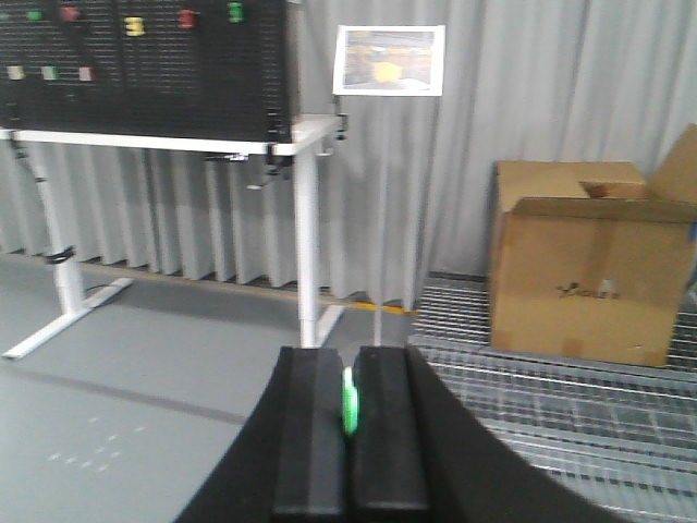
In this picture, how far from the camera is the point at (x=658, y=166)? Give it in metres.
around 1.855 metres
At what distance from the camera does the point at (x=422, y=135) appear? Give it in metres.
around 2.007 metres
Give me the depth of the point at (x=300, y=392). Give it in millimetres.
around 99 millimetres
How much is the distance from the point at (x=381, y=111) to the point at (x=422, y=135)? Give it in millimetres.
around 177 millimetres
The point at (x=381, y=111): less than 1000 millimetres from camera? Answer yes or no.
no
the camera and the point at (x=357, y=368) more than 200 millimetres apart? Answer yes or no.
no
